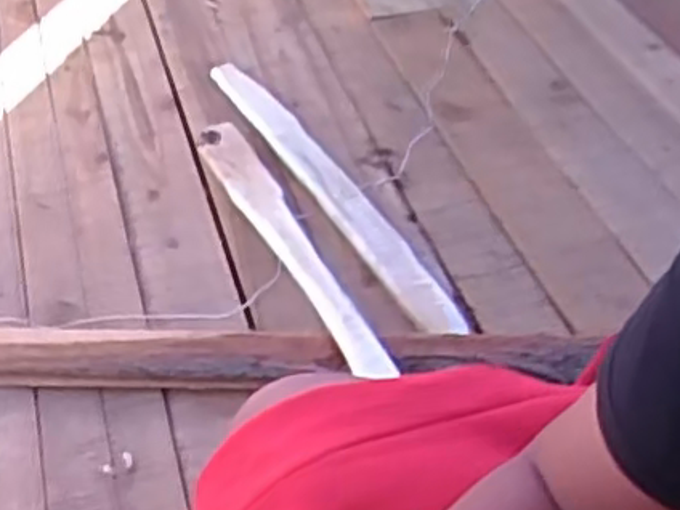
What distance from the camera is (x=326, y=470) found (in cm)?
52.0

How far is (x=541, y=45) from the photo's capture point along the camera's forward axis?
122.9 centimetres

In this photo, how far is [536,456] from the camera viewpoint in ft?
1.516

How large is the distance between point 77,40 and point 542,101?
1.897 ft

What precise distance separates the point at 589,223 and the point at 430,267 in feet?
0.606

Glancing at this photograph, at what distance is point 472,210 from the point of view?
0.984 meters

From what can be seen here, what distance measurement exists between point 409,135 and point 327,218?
170mm

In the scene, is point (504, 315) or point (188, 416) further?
point (504, 315)

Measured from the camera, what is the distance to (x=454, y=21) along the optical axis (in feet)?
4.179

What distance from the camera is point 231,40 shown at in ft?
3.895

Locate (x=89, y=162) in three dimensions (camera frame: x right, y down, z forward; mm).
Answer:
(-264, -97, 1008)

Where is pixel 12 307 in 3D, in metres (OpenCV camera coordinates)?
(-0.291, 0.046, 0.842)

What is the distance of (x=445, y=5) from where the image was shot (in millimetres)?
1297

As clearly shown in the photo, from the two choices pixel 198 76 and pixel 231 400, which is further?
pixel 198 76

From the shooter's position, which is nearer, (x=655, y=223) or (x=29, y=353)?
(x=29, y=353)

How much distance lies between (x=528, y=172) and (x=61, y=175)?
48.7cm

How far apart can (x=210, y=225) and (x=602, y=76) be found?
531 millimetres

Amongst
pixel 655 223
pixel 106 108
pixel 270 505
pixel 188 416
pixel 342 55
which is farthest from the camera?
pixel 342 55

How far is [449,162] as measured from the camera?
105.0 centimetres

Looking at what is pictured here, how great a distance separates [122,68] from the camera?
3.731 feet

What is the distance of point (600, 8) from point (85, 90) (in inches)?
26.75

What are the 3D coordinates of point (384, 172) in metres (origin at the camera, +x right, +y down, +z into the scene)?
(0.046, -0.086, 1.021)

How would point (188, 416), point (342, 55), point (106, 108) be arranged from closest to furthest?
1. point (188, 416)
2. point (106, 108)
3. point (342, 55)
